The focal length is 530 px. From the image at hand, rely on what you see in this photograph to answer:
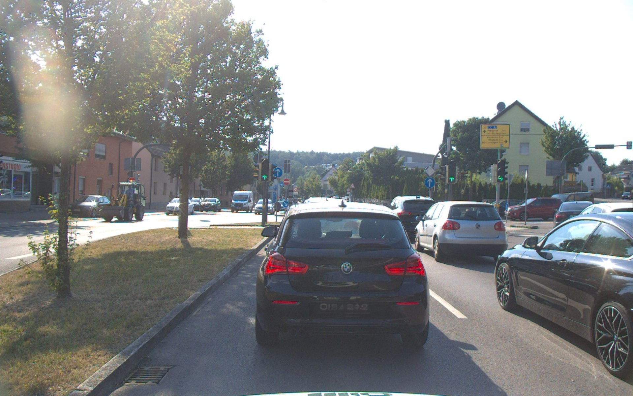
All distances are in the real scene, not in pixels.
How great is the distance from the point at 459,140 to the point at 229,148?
38.1 metres

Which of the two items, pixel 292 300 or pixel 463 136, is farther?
pixel 463 136

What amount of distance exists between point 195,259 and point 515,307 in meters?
6.99

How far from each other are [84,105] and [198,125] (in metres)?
9.01

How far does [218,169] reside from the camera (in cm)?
7634

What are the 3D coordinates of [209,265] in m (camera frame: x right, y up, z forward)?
(-2.29, -1.37, 10.88)

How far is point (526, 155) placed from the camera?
226 ft

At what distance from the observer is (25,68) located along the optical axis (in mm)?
6035

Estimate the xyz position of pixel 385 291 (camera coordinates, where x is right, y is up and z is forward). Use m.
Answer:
(0.58, -0.83, 4.79)

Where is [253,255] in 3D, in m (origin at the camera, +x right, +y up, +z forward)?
(-1.77, -1.50, 13.87)

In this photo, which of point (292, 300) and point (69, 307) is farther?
point (69, 307)

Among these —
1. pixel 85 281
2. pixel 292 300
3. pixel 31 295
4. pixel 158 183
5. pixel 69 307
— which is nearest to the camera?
pixel 292 300

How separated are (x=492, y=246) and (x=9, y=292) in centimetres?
993

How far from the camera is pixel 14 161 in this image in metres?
30.9

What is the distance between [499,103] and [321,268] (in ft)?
249

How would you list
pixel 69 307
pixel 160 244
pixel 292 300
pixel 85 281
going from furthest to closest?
pixel 160 244, pixel 85 281, pixel 69 307, pixel 292 300

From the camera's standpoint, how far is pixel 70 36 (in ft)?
18.1

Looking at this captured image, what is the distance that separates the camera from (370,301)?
4.79 metres

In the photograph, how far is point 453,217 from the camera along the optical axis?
1287cm

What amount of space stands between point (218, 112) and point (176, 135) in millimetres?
1646

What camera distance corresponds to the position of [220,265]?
1080 centimetres

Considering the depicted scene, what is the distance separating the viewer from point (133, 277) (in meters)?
9.20

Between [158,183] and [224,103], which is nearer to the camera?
[224,103]
